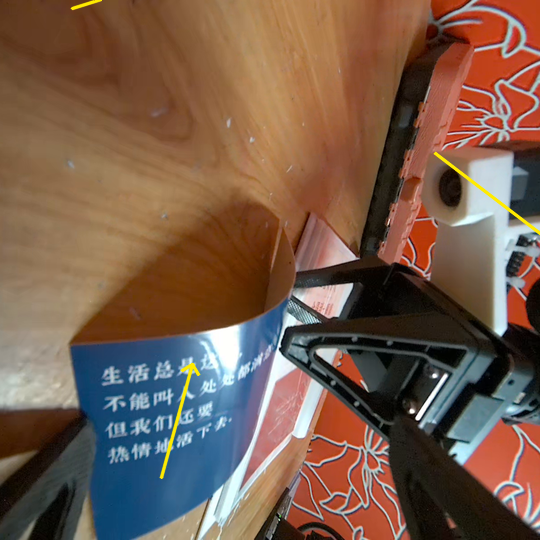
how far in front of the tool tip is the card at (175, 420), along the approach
0.007 m
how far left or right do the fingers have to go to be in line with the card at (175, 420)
0.022 m left
